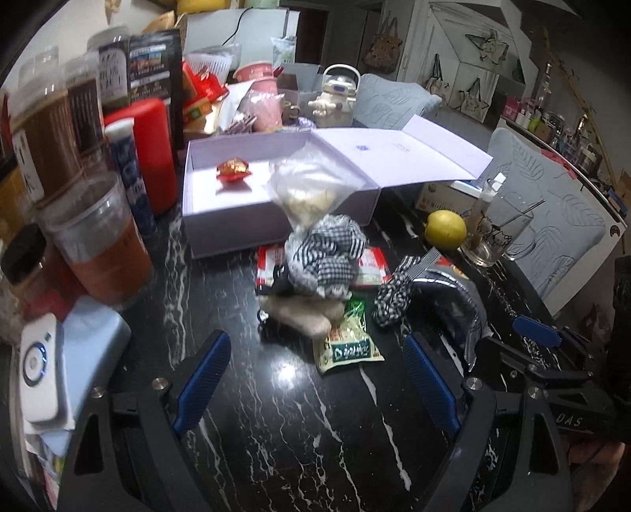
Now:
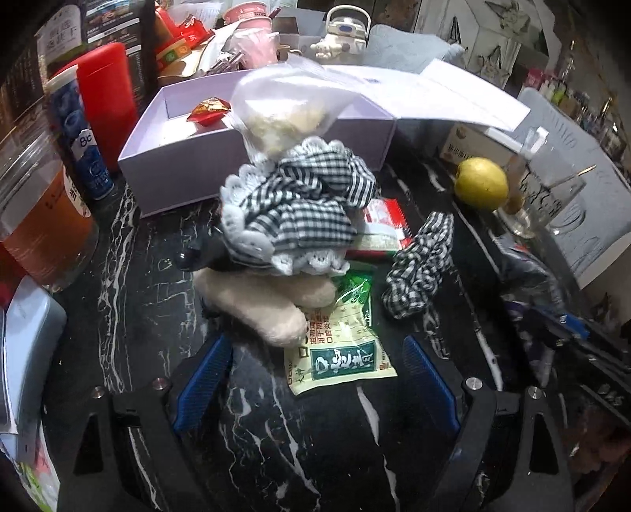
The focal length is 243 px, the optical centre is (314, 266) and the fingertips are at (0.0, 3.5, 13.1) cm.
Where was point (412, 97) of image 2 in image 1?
[394, 162]
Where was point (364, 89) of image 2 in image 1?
[356, 158]
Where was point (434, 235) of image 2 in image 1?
[405, 272]
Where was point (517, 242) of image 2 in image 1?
[476, 270]
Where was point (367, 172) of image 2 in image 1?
[360, 233]
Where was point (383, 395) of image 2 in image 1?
[377, 374]
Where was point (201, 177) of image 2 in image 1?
[241, 232]
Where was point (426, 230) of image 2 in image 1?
[400, 270]
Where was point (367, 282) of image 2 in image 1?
[362, 304]
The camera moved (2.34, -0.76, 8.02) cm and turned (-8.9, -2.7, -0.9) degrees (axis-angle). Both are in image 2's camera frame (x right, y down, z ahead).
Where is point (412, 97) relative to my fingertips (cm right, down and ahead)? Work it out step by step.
Same point in image 1: (394, 162)
Lens distortion: too large to triangulate
Depth by eye ~ 20.7 cm
Right of the camera ~ 11.1 cm
Down from the camera ~ -19.0 cm
Offset = (right, down, depth) - fingertips = (11.1, -19.0, 20.7) - (0.0, 3.5, 13.1) = (11.1, -22.5, 7.6) cm
Between the fingers? no
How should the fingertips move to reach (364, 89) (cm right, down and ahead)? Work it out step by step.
Same point in image 1: (356, 158)
Lens distortion: too large to triangulate
Depth by eye ~ 20.7 cm
Right of the camera ~ 5.4 cm
Down from the camera ~ -19.1 cm
Offset = (right, down, depth) - fingertips = (5.4, -19.1, 20.7) - (0.0, 3.5, 13.1) = (5.4, -22.6, 7.6) cm
Between the fingers? no
